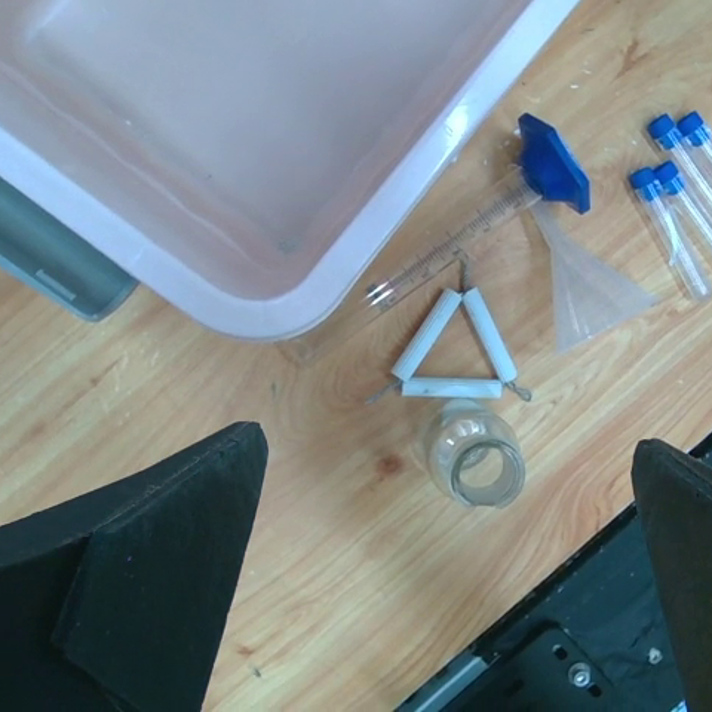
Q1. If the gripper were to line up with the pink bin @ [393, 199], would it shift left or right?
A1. Left, no doubt.

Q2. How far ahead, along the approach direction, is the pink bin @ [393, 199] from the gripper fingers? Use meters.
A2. Roughly 0.083 m.

